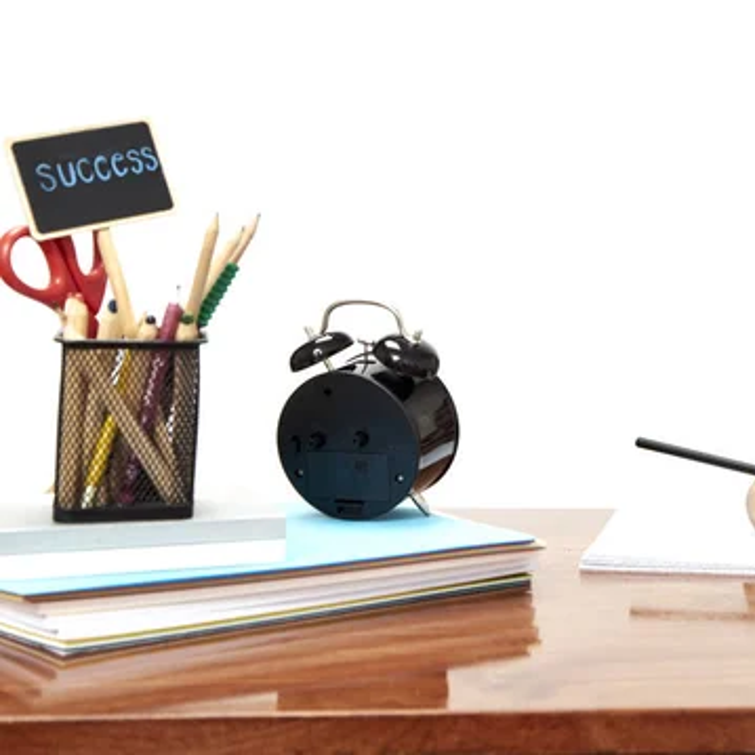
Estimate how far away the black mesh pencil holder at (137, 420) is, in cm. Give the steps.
Opposite edges: (126, 340), (126, 520)
True size ~ 11.2 cm
Apparent size = 520 - 340 = 180 px
Focal length ~ 2930 px
Depth = focal length * true size / apparent size = 2930 * 11.2 / 180 = 182.3 cm
